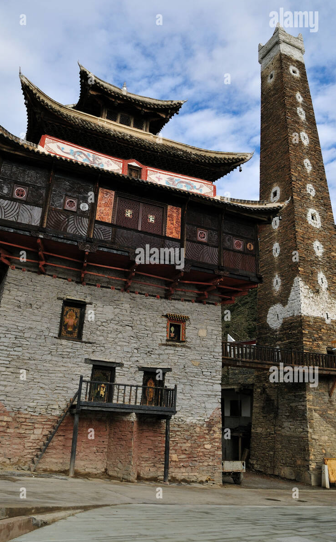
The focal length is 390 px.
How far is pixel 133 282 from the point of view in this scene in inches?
619

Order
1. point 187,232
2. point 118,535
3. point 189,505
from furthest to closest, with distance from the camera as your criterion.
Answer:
point 187,232
point 189,505
point 118,535

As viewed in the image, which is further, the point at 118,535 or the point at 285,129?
the point at 285,129

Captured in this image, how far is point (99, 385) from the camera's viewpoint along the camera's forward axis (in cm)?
1423

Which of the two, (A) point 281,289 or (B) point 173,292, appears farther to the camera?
(A) point 281,289

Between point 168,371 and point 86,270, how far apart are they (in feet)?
16.3

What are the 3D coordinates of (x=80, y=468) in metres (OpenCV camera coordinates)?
(-2.96, 6.68, 13.16)

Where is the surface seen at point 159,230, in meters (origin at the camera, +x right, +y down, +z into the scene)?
(-0.33, -1.58, 15.50)

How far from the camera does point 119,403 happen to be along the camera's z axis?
1285 cm

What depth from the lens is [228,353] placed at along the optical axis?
17.6m

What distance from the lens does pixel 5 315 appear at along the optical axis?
13.3 m

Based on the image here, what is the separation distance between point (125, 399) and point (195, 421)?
2891 millimetres

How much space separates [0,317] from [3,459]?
14.7ft

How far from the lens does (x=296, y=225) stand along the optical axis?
75.1 feet

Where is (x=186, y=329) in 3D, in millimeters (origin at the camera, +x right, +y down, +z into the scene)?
(771, 2391, 16150)

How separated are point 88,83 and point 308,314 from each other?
15696 millimetres

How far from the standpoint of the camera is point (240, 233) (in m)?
17.2

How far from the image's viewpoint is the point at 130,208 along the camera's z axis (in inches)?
602

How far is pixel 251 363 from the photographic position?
17.8 metres

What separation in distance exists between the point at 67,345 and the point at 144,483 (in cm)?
533

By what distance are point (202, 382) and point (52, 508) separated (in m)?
10.5

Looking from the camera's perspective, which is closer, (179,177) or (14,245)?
(14,245)

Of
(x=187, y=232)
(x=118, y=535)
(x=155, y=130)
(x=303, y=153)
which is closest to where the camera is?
(x=118, y=535)
